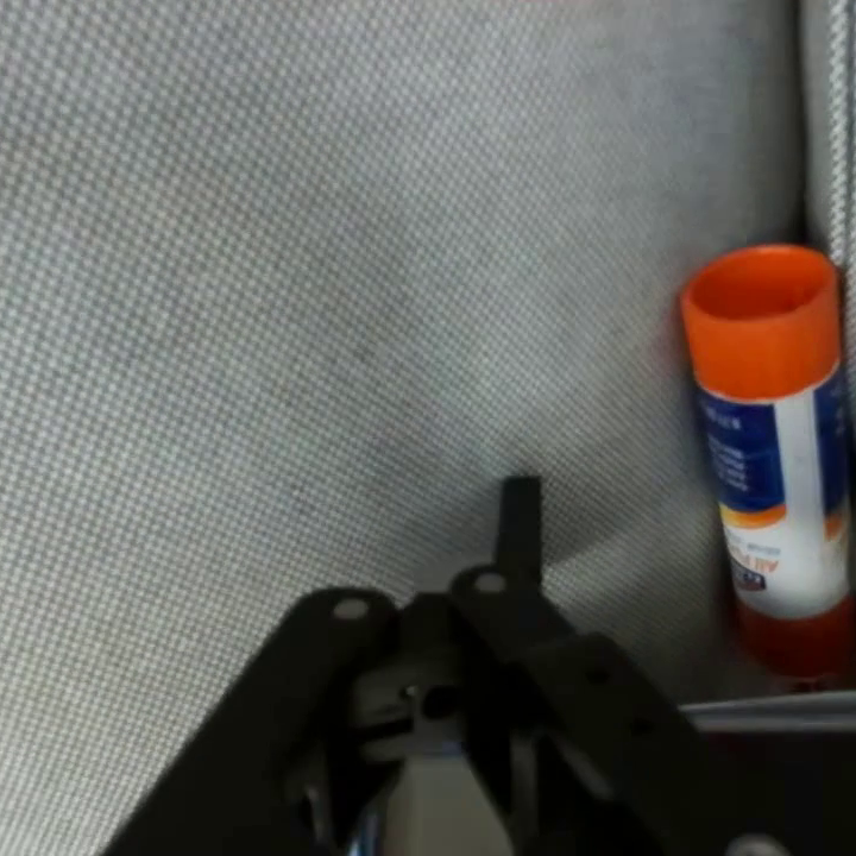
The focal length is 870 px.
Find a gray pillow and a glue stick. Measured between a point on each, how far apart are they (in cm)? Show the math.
Gray pillow: at (194, 356), depth ≈ 11.7 cm
Glue stick: at (774, 453), depth ≈ 16.4 cm
Offset across the image ≈ 9.1 cm
Depth offset = 16.4 - 11.7 = 4.7 cm
Total distance = √(offset across the image² + depth offset²) = √(9.1² + 4.7²) = 10.2 cm
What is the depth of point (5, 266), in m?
0.104
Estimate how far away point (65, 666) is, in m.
0.129
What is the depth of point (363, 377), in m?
0.130
